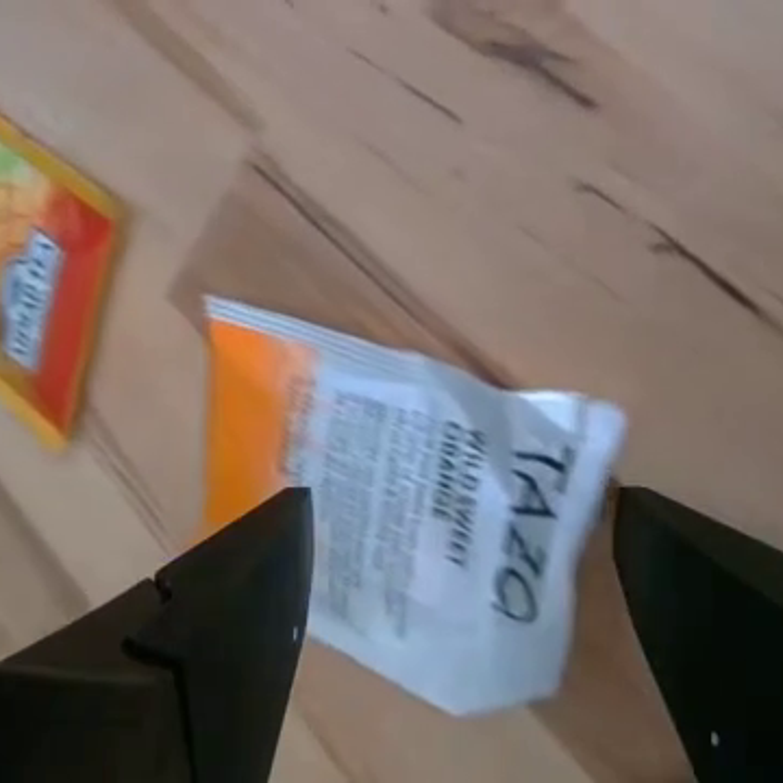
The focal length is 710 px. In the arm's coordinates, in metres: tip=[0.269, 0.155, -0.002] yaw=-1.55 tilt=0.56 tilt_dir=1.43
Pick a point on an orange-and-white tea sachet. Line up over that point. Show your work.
Orange-and-white tea sachet: pixel (420, 547)
Where the gripper would land: (520, 482)
Error right in the picture ≈ -0.019 m
Error up in the picture ≈ -0.017 m
Picture right, in the arm's axes = (cos(yaw), sin(yaw)) = (cos(-1.55), sin(-1.55)) = (0.021, -1.000)
Picture up, in the arm's axes = (-sin(yaw), cos(yaw)) = (1.000, 0.021)
Move = error right × picture right + error up × picture up = -0.019 × (0.021, -1.000) + (-0.017) × (1.000, 0.021) = (-0.017, 0.019) m
Target = tip + move = (0.269, 0.155) + (-0.017, 0.019) = (0.252, 0.174) m
Length of the move = √((-0.017)² + 0.019²) = 0.025 m
Already lined up (within 0.02 m)? 0.025 ≥ 0.02, so no
